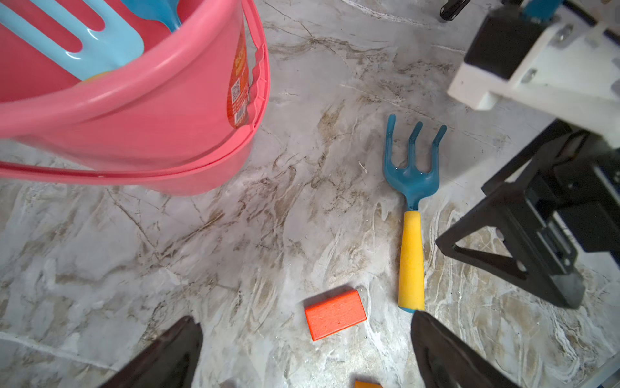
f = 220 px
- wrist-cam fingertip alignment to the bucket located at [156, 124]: 7.9 cm to the left, 7.0 cm up.
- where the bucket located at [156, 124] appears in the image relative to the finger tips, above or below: Above.
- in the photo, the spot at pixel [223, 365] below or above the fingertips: Below.
